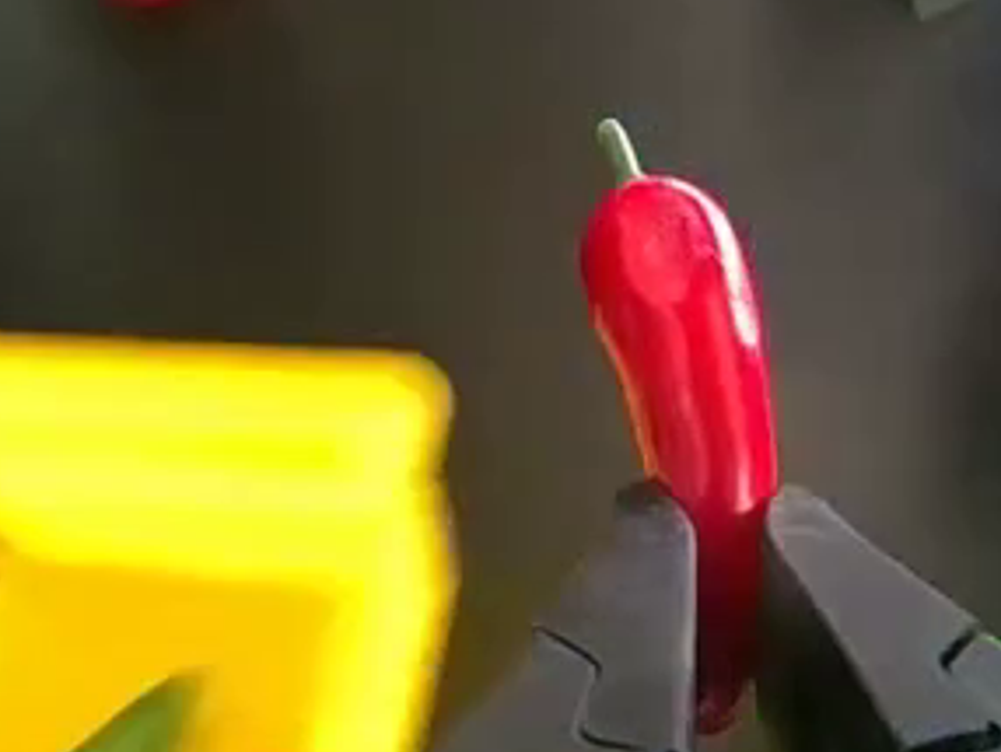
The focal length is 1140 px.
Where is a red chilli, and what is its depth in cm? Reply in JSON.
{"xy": [680, 365], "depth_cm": 10.2}
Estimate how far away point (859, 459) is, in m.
0.215
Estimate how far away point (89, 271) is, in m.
0.269
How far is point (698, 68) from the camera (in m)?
0.273
